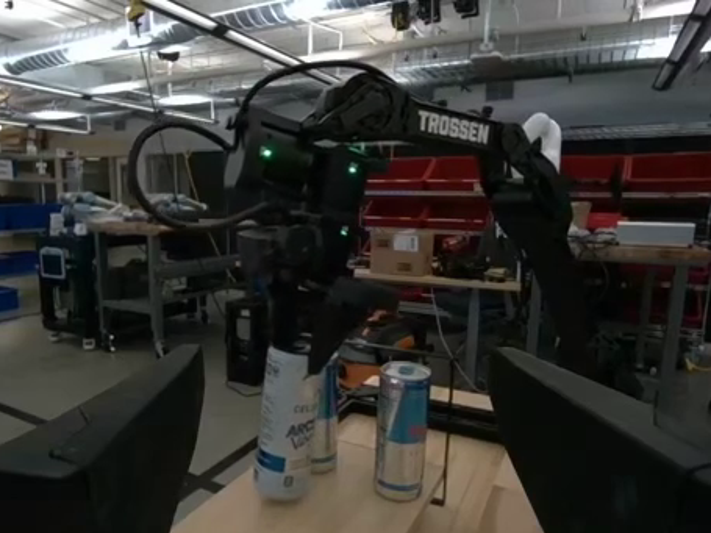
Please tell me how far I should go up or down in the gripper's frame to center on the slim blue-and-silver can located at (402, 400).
22.8 centimetres down
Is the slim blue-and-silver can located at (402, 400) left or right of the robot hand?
right
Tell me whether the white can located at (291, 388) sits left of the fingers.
yes
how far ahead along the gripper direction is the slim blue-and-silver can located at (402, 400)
roughly 34.5 centimetres
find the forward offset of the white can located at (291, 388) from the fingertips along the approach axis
roughly 31.9 centimetres
